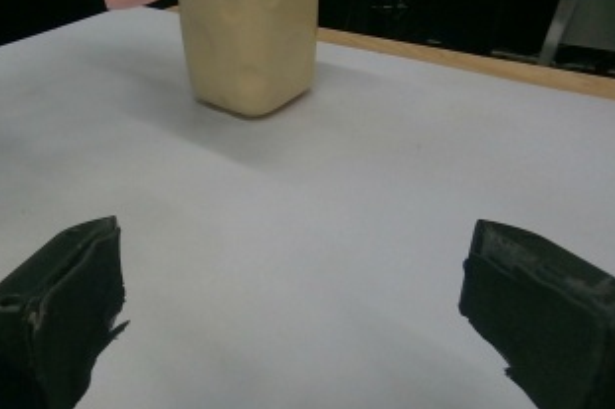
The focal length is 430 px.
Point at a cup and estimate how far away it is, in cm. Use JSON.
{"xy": [252, 42], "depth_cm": 28.3}
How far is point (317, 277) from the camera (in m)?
0.20
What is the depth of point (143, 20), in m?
0.56
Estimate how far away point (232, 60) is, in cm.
29.6
